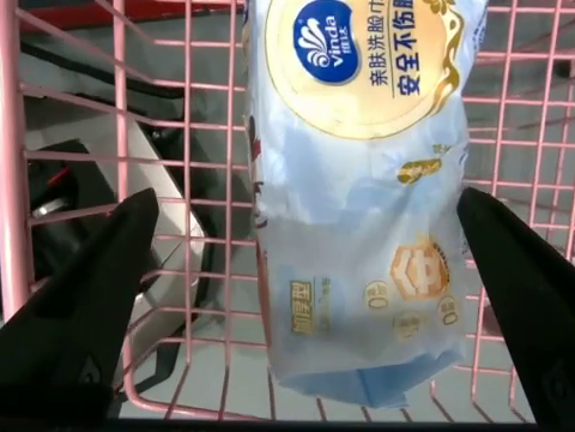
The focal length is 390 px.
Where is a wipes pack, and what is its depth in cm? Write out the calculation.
Pixel: (359, 216)
Endpoints: (254, 204), (457, 204)
Span in pixels = 457 - 254 = 203 px
Actual span ≈ 7.1 cm
Distance from the camera = focal length × actual span / span in pixels = 390 × 7.1 / 203 = 13.6 cm
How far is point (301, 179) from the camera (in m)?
0.135
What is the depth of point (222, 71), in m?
0.840
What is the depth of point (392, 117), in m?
0.132
